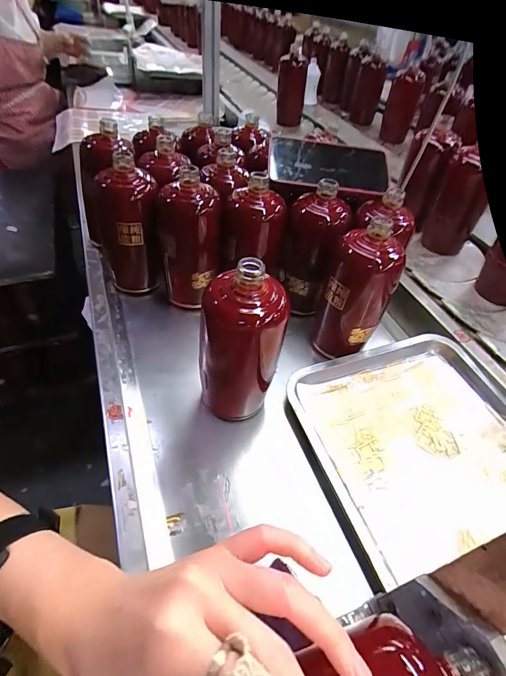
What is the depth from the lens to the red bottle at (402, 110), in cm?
107.9
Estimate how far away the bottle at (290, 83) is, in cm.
114.1
